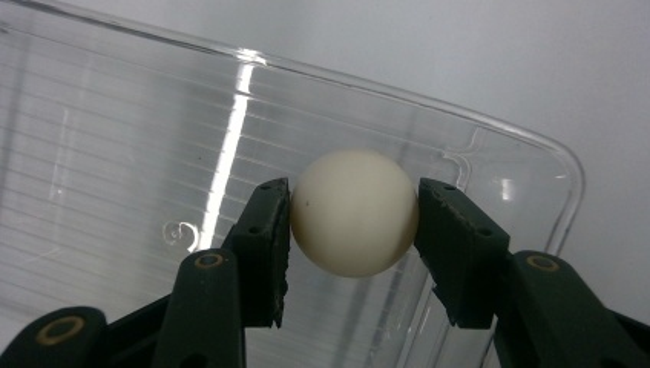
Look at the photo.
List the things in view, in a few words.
White ball, clear plastic container, black gripper fingers
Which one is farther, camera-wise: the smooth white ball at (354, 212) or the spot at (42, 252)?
The spot at (42, 252)
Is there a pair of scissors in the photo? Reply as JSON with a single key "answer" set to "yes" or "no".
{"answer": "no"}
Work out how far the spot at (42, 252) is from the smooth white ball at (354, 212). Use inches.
7.2 inches
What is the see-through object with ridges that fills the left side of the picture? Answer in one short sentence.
It is a clear plastic container.
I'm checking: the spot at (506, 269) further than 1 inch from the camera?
Yes
